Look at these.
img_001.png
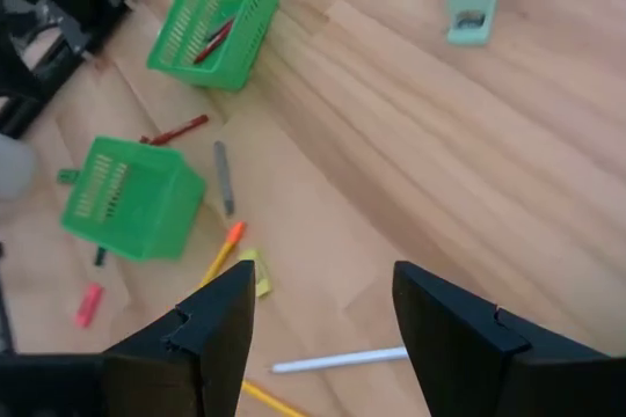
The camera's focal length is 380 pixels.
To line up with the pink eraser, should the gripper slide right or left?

left

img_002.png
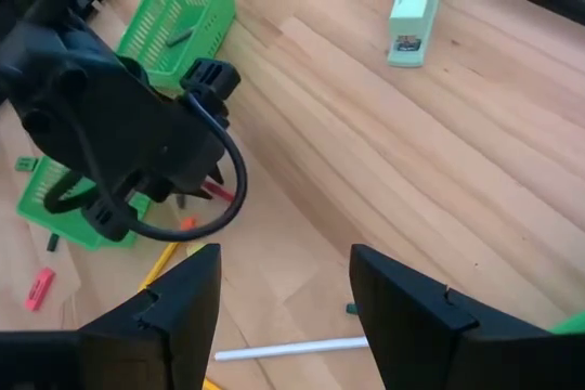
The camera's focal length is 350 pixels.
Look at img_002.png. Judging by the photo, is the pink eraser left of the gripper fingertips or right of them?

left

